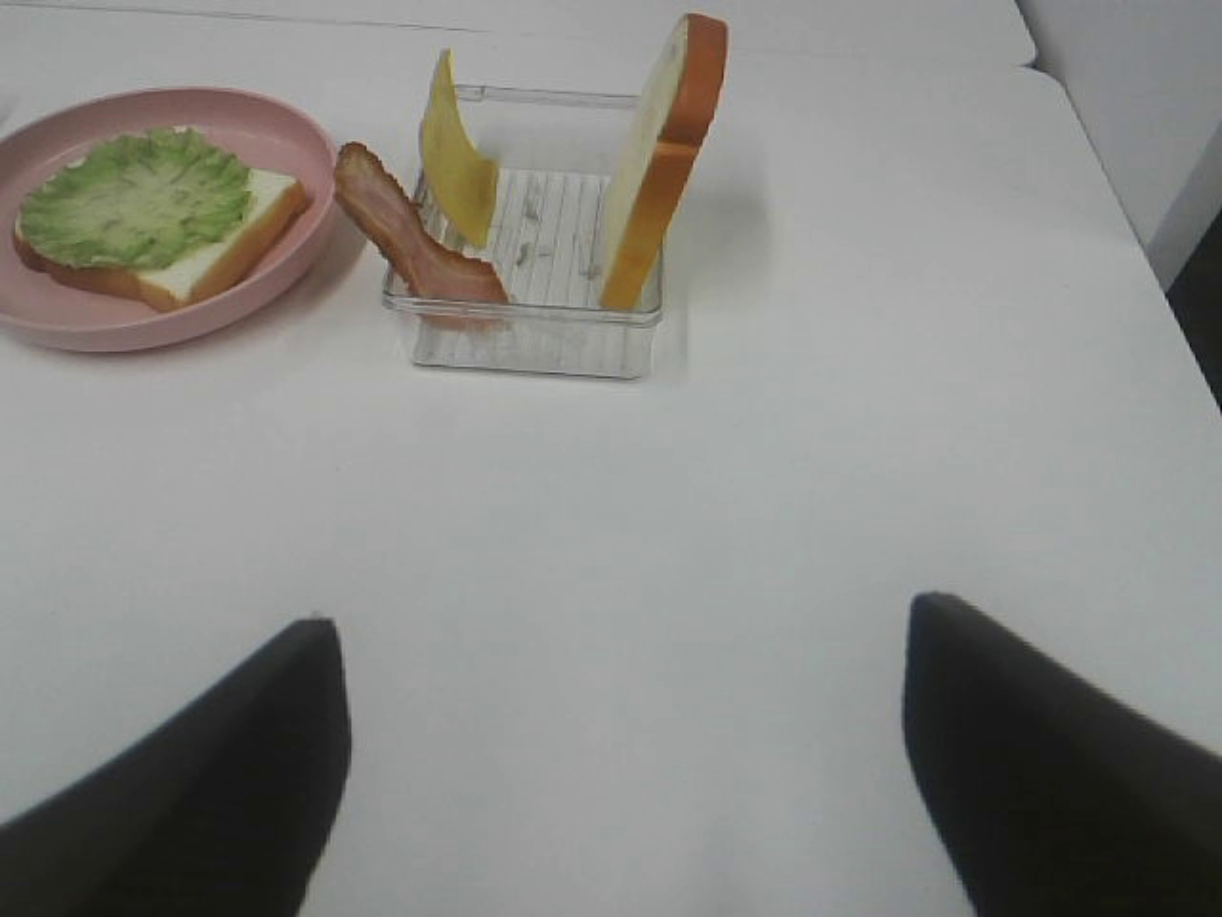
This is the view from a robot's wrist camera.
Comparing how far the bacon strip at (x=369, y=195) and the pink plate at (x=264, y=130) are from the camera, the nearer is the bacon strip.
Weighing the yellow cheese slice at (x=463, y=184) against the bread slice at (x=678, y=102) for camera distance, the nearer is the bread slice.
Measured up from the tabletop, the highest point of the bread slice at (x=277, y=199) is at 2.4 cm.
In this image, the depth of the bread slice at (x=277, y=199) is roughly 52.2 cm.
